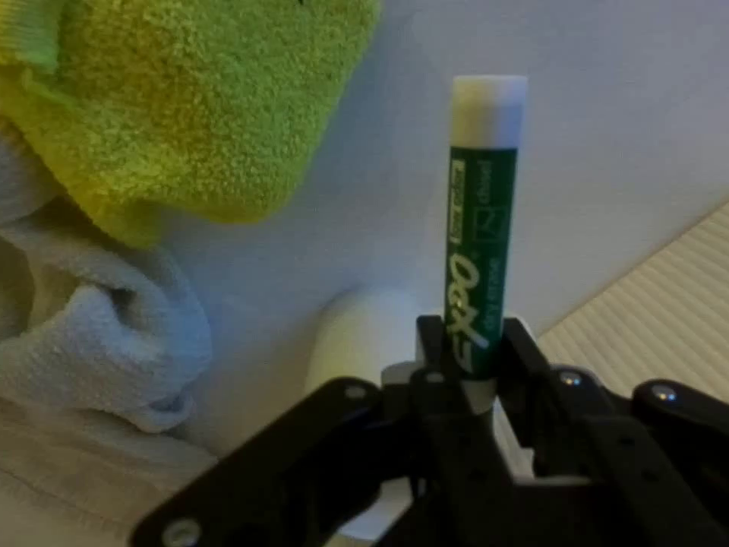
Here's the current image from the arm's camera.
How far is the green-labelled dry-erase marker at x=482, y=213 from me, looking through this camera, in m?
Somewhere near 0.135 m.

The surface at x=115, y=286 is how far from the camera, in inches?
Close to 9.3 in.

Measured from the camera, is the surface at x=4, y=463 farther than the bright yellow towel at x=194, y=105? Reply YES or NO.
YES.

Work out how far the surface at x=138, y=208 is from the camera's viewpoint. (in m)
That's 0.216 m.

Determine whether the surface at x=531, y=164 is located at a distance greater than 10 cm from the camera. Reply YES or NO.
YES.

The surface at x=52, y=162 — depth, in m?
Its depth is about 0.199 m.

